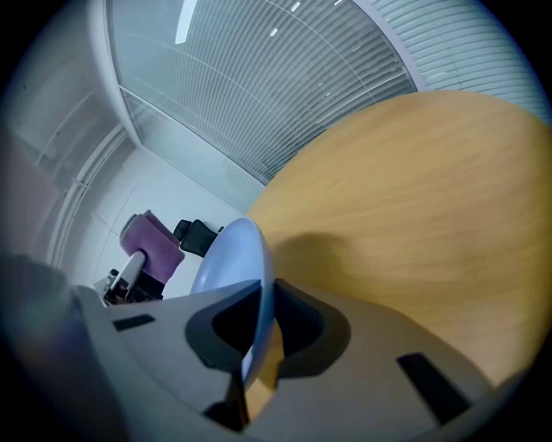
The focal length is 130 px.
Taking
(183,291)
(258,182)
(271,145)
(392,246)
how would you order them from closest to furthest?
(392,246) → (271,145) → (258,182) → (183,291)

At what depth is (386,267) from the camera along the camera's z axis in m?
0.100

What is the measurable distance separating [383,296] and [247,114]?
81.1cm

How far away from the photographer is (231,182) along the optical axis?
1307 millimetres

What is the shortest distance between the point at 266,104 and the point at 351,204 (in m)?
0.608

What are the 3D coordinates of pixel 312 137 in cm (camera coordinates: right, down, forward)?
(18.2, -38.6, 56.7)

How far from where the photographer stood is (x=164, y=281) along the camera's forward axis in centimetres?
19.5

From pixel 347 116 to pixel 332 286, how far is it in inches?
23.50

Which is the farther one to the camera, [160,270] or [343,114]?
[343,114]

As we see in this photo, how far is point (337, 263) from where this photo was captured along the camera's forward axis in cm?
14.7

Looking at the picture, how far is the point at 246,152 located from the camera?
0.843m

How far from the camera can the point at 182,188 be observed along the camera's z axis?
67.20 inches

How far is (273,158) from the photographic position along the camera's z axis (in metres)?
0.805

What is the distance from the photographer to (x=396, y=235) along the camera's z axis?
10.7 cm

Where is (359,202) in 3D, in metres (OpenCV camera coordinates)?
(0.122, -0.021, 0.170)

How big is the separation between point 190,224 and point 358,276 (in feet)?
7.113

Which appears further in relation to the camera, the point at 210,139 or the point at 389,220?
the point at 210,139
